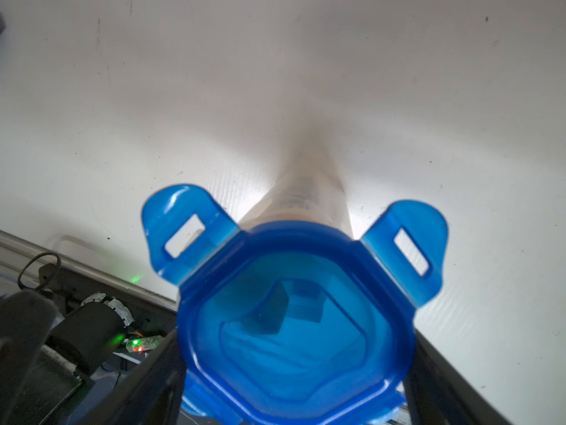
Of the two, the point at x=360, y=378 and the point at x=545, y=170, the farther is the point at x=545, y=170.
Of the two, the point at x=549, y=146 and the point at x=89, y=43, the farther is the point at x=89, y=43.
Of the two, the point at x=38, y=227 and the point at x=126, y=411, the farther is the point at x=38, y=227.
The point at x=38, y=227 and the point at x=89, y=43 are 207 mm apart.
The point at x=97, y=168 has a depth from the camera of 249 mm.
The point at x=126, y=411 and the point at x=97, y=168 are 254 mm apart.
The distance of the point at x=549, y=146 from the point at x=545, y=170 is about 17 mm.
